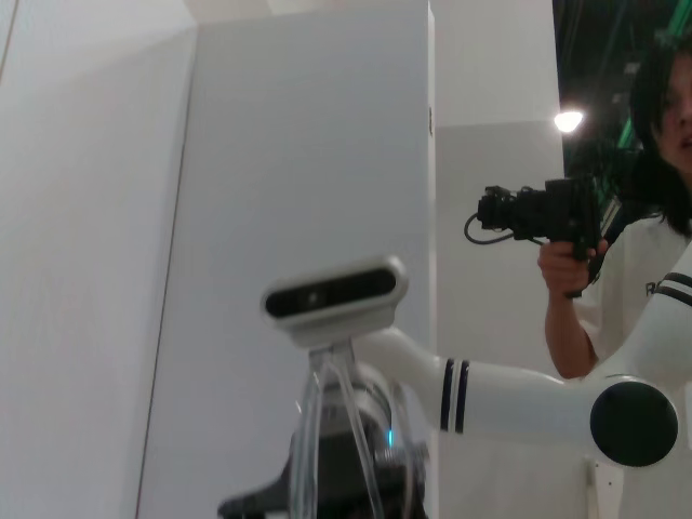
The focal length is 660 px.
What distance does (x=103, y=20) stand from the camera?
32.24 inches

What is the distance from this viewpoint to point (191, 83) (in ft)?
3.48

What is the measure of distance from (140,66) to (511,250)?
130.7cm

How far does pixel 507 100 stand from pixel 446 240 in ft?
1.67

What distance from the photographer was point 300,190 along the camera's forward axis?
3.153ft

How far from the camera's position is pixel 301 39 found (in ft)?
3.43

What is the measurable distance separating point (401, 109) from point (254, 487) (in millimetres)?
563

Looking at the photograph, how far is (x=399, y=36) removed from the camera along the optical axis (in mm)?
1013

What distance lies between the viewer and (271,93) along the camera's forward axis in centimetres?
102.3

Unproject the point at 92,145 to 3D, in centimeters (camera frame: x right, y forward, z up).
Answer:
(-29.1, 78.3, 13.9)

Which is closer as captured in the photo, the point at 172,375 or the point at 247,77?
the point at 172,375

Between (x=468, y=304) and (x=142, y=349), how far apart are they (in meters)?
1.21

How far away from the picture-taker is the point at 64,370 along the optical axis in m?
0.72

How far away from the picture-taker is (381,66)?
3.285 feet

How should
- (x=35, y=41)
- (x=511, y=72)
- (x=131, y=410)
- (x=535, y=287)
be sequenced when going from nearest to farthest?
1. (x=35, y=41)
2. (x=131, y=410)
3. (x=535, y=287)
4. (x=511, y=72)

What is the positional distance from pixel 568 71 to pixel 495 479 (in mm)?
3801

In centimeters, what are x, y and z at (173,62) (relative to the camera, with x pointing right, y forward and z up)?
(-25.1, 100.3, 30.4)

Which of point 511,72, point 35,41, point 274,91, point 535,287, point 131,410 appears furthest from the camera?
point 511,72

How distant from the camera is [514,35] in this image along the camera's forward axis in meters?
2.18

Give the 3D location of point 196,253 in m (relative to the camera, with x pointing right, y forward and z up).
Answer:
(-0.209, 0.961, 0.014)

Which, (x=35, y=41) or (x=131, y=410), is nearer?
(x=35, y=41)

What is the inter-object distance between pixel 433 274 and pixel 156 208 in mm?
398

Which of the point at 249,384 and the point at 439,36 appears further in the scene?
the point at 439,36
